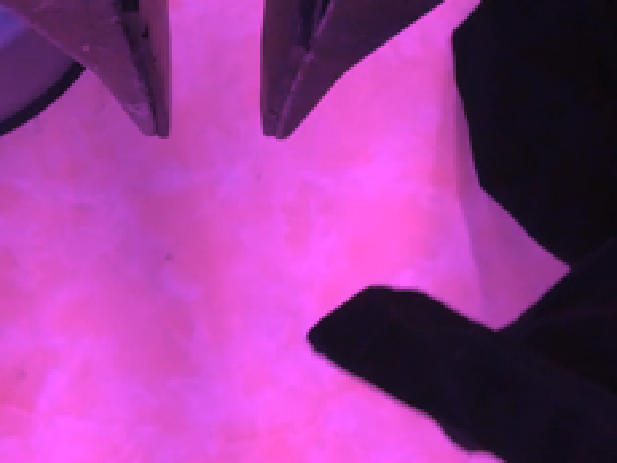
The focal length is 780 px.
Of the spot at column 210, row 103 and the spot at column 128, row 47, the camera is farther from the spot at column 210, row 103.
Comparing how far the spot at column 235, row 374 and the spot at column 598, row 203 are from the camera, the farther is the spot at column 235, row 374.
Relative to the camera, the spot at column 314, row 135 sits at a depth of four hundred seventeen millimetres.
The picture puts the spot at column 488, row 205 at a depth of four hundred forty-one millimetres.
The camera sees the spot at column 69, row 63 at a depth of three hundred eighty-seven millimetres.
